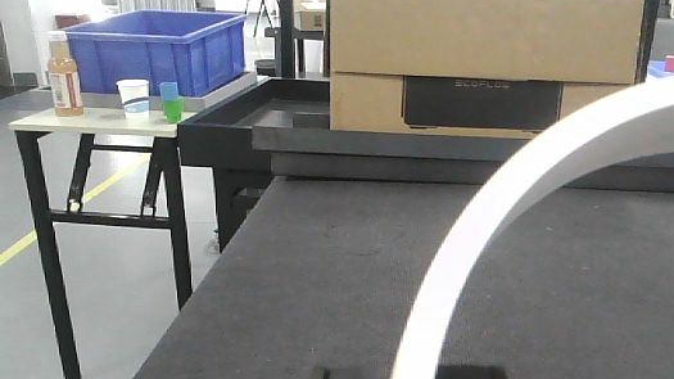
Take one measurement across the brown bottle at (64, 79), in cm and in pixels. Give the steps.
Physical size ~ 22.0 cm
Endpoints: (57, 30), (69, 114)
Size in the image = sqrt((69 - 57)**2 + (114 - 30)**2) = 85 px
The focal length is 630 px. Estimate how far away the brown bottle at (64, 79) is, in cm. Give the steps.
Depth = focal length * physical size / size in the image = 630 * 22.0 / 85 = 163.1 cm
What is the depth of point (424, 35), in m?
0.94
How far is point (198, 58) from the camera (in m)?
1.59
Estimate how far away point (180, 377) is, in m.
0.54
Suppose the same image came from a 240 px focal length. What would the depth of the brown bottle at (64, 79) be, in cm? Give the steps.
Depth = focal length * physical size / size in the image = 240 * 22.0 / 85 = 62.1 cm
